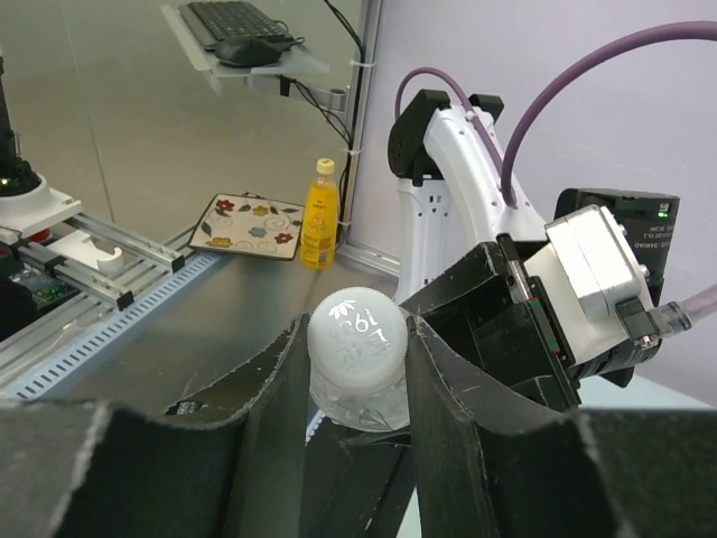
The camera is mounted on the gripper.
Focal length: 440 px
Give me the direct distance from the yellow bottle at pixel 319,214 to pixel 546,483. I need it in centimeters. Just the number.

78.1

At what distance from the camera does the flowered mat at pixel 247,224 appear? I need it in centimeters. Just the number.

94.2

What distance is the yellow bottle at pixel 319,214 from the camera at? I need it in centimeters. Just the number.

80.8

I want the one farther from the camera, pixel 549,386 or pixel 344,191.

pixel 344,191

